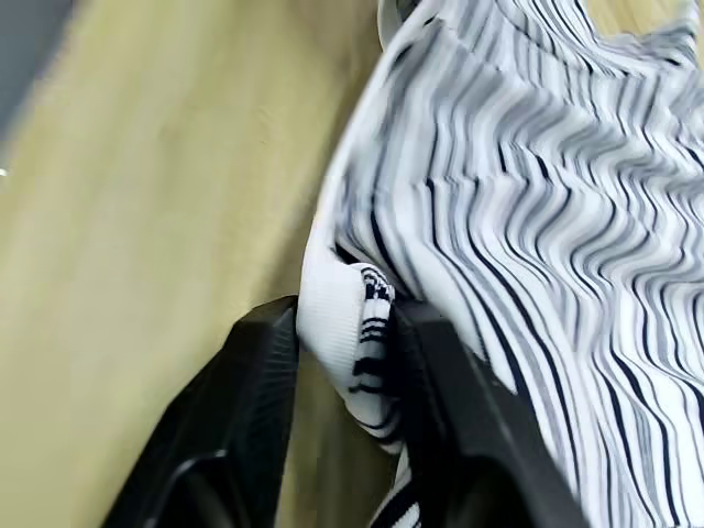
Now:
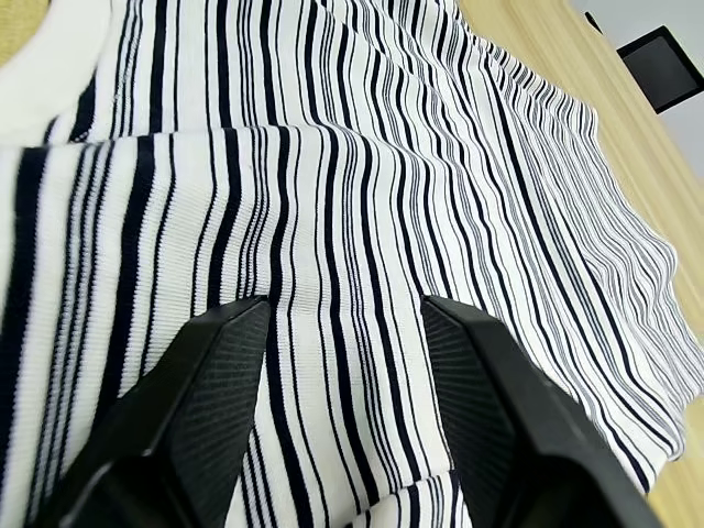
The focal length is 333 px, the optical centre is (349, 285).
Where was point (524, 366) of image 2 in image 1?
on the gripper
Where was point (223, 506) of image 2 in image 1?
on the gripper
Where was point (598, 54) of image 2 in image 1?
out of view
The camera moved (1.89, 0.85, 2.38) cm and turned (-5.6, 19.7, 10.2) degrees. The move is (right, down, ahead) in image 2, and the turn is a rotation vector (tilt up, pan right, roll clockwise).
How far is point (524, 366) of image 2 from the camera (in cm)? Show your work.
Match in image 1: it moves with the camera, so can't triangulate
Depth ≈ 6.0 cm
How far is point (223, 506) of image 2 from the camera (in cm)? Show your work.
Match in image 1: it moves with the camera, so can't triangulate
Depth ≈ 7.1 cm
